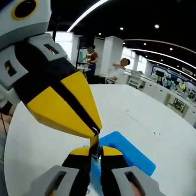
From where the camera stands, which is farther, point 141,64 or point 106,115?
point 141,64

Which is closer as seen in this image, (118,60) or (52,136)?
(52,136)

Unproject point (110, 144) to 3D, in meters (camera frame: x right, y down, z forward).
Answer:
(0.043, 0.150, 0.246)

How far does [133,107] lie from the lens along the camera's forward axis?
527mm

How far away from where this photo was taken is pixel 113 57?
3488 mm

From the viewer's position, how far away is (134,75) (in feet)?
8.602

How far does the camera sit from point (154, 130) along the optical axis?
0.345m

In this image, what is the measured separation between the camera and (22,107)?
1.065 ft

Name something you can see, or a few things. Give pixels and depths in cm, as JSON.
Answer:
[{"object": "tweezers", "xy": [94, 140], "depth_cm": 7.5}]

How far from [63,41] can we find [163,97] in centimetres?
448.2

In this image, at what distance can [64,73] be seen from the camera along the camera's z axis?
0.058 m

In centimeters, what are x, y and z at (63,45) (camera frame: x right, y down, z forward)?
(-156.7, -247.5, 327.1)

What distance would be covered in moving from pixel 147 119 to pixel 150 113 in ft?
0.310

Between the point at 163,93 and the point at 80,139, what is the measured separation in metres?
2.525

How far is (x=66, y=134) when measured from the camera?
0.262 m

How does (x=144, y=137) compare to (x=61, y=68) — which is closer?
(x=61, y=68)

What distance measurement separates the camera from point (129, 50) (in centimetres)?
459.0

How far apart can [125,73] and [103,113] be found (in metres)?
2.760
